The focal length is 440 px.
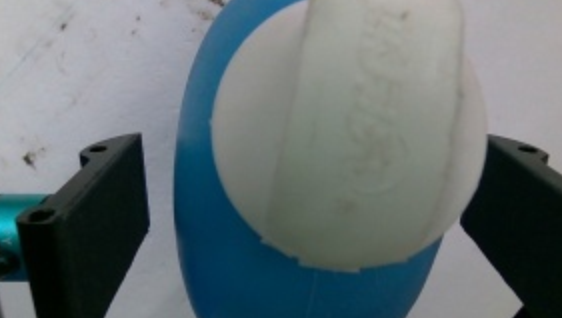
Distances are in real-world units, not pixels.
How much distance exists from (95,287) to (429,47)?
0.068 meters

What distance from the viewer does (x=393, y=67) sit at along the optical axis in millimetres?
45

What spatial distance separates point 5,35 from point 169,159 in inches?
4.54

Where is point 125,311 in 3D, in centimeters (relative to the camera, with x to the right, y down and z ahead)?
(-8.5, 8.2, 23.4)

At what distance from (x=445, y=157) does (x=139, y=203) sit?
0.083 m

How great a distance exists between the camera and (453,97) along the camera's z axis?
0.044m

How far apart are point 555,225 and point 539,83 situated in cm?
20.1

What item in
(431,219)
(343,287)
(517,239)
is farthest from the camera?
(517,239)

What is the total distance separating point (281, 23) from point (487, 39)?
9.23 inches

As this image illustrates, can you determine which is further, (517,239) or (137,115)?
(137,115)

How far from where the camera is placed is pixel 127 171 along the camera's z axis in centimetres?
9.6

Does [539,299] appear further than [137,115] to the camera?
No

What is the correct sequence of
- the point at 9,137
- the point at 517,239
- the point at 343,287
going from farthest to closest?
the point at 9,137 → the point at 517,239 → the point at 343,287

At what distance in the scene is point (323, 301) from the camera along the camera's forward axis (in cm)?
6.4

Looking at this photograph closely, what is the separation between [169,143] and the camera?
0.237 metres

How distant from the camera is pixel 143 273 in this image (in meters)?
0.235

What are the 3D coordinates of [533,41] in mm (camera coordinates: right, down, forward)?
(143, -67, 248)

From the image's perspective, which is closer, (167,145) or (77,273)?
(77,273)

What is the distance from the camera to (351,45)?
45mm

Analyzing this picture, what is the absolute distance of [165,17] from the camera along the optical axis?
0.239 metres

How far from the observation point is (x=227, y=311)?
68mm

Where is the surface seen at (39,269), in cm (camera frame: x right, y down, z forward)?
(-3.9, 1.8, 6.9)
